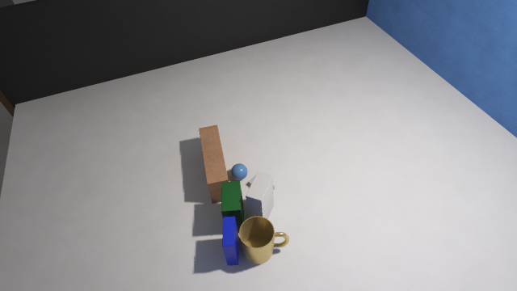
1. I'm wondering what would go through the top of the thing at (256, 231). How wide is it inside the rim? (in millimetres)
69
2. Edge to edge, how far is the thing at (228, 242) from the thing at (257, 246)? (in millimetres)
8
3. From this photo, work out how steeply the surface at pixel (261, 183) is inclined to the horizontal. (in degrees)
0
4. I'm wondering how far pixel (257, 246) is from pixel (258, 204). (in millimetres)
106
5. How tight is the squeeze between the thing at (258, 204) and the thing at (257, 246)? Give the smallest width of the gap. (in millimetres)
16
